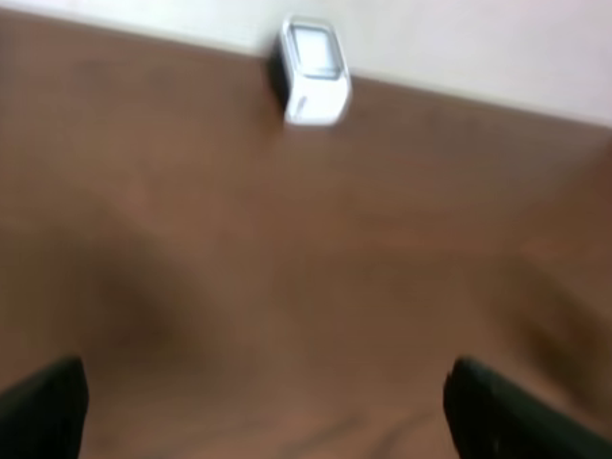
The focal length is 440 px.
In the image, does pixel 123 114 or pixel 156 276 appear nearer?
pixel 156 276

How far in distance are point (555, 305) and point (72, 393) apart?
0.64 m

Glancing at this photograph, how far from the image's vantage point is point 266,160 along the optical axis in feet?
1.83

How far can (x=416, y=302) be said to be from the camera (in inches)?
20.20

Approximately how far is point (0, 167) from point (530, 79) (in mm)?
855

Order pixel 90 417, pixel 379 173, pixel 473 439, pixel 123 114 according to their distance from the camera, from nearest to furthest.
pixel 473 439
pixel 90 417
pixel 123 114
pixel 379 173

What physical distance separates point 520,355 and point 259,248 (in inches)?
12.72

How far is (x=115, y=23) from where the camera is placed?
0.58 m

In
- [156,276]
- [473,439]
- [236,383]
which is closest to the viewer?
[473,439]

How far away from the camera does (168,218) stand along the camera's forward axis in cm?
45.2

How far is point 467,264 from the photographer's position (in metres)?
0.58

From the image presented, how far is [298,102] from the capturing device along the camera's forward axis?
0.57 meters

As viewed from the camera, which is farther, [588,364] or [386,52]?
[386,52]

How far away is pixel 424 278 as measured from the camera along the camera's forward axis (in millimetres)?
541

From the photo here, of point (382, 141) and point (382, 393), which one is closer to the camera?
point (382, 393)

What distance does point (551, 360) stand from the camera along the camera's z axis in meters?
0.54

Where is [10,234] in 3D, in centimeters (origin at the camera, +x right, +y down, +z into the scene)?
(-27.0, 0.5, 37.6)

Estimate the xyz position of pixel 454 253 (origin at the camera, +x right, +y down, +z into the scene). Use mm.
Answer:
(189, 31, 586)

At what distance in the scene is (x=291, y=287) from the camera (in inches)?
18.14

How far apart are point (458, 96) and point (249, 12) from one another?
1.405 ft

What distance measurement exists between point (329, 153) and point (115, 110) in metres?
0.28

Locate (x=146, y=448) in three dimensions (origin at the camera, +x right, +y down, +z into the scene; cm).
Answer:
(-12.1, 16.7, 32.4)

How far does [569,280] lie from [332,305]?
379 millimetres
